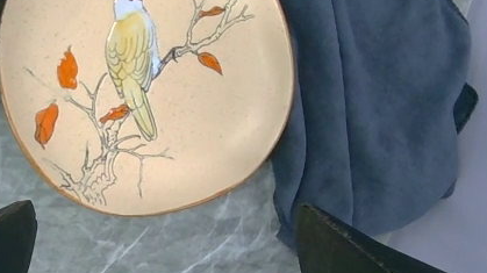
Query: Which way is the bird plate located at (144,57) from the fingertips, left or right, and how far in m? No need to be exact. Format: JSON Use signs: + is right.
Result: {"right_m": -0.02}
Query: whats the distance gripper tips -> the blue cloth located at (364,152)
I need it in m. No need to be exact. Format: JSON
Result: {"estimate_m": 0.25}
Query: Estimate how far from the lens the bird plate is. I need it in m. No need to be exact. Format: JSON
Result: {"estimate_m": 0.32}
